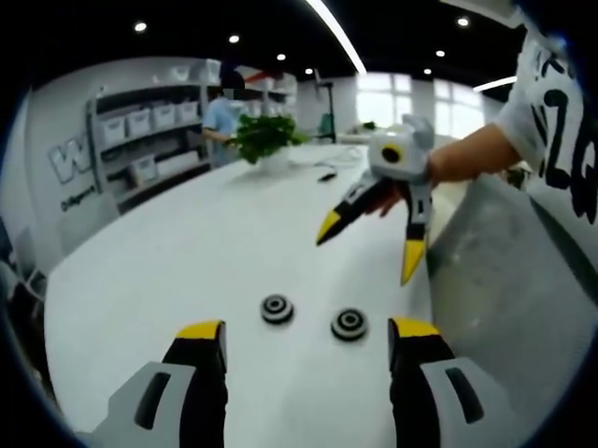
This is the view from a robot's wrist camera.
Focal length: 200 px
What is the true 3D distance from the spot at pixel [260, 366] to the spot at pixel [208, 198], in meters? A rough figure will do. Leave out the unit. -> 0.67
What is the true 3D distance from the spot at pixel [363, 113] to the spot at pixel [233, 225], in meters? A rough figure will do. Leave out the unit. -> 4.68
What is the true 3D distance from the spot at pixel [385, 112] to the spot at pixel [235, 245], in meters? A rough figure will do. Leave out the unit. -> 4.80
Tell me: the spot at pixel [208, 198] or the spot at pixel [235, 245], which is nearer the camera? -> spot at pixel [235, 245]
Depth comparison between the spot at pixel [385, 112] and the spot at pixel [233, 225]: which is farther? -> spot at pixel [385, 112]
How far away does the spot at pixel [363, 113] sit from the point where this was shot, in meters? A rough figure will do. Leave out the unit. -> 3.95
